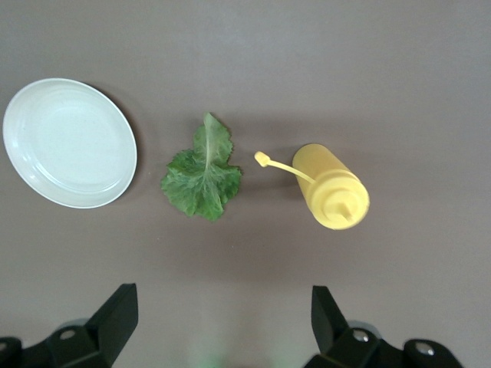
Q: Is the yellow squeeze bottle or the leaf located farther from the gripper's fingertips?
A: leaf
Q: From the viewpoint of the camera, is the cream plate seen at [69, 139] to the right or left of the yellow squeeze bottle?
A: left
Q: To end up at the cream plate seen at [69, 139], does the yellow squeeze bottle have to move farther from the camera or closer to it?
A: farther
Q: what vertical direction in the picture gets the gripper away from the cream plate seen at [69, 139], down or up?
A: down
